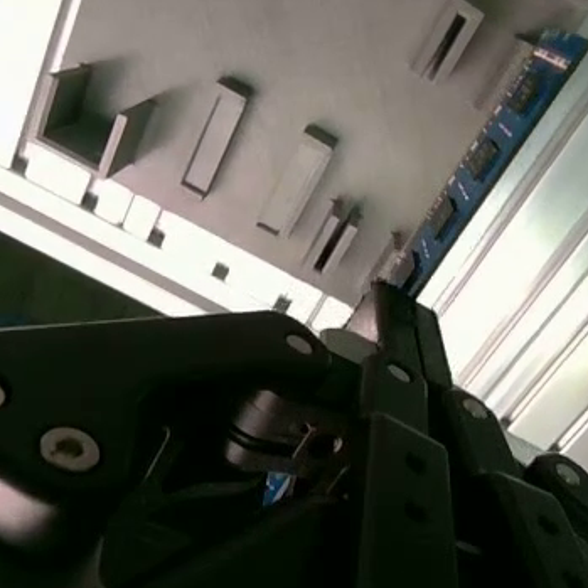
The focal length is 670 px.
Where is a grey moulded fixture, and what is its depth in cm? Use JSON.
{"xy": [98, 140], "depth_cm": 33.0}
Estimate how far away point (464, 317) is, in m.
0.386
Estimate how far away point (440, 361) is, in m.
0.146
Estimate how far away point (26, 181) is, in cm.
35.8
